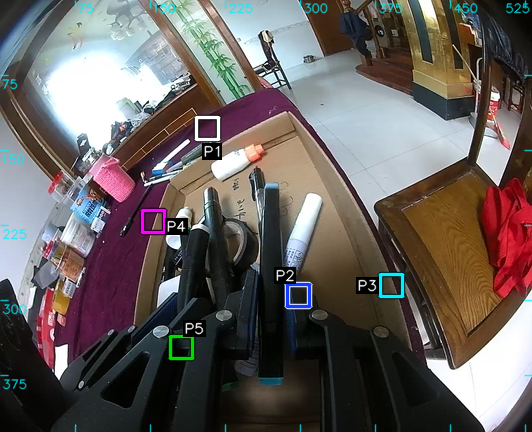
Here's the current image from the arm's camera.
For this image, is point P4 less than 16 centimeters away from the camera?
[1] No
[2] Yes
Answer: [1]
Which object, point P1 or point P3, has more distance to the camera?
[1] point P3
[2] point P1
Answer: [2]
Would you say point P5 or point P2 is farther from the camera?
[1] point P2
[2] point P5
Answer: [1]
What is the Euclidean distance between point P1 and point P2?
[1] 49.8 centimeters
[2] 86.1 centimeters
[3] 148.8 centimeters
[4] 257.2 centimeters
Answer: [1]
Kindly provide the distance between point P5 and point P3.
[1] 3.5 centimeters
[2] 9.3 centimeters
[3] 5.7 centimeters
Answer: [2]
